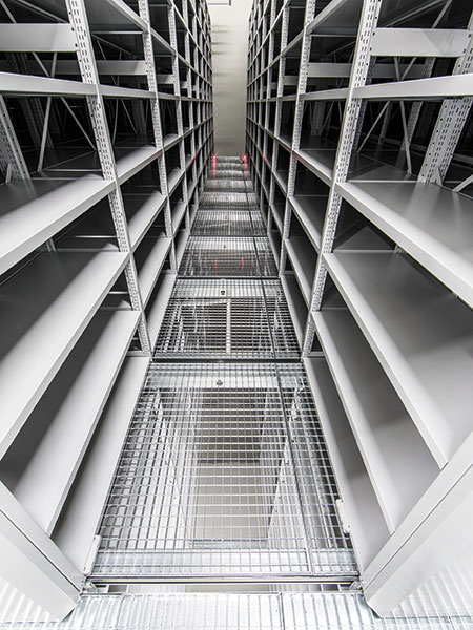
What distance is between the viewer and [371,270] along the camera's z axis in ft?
4.77

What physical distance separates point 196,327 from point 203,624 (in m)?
1.66

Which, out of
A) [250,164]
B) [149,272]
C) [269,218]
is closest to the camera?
[149,272]

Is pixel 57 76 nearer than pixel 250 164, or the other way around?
pixel 57 76

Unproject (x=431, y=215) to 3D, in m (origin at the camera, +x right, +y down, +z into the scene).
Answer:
(0.63, -0.32, 1.05)

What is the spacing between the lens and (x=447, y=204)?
116 centimetres

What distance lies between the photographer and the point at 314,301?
5.88 ft

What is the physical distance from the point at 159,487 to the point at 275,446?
2.78 ft

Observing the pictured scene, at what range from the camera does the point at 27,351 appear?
0.99 metres

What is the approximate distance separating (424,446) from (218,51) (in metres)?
7.91

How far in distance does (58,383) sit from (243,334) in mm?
1230

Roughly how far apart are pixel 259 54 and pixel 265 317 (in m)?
4.38

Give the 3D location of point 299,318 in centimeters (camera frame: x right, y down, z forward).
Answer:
(44, 3, 226)

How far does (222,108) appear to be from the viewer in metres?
7.04

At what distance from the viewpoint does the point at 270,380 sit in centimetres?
189

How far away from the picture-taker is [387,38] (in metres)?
1.21

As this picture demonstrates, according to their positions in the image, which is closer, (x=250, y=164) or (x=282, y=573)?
(x=282, y=573)

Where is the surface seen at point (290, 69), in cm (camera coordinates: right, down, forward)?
(83, -375, 493)

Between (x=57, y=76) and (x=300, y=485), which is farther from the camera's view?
(x=57, y=76)

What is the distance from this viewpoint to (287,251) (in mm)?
2508

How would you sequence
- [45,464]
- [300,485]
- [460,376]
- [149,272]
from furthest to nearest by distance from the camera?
[149,272]
[300,485]
[45,464]
[460,376]

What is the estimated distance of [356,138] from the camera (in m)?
1.90

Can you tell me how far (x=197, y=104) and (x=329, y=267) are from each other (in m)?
3.71
